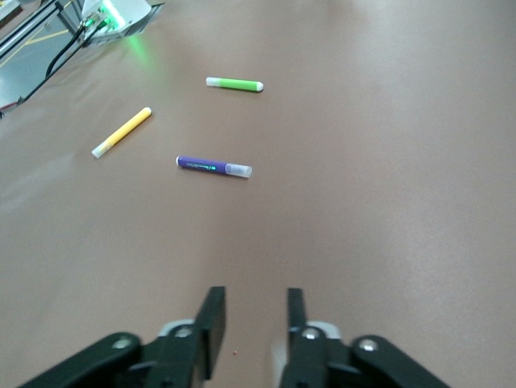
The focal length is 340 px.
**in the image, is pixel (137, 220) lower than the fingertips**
no

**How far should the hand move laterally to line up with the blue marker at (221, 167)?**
left: 6.9 cm

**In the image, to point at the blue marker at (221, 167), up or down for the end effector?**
up

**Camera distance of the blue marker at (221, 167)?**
about 47.4 cm

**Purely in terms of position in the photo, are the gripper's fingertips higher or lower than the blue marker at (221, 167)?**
lower

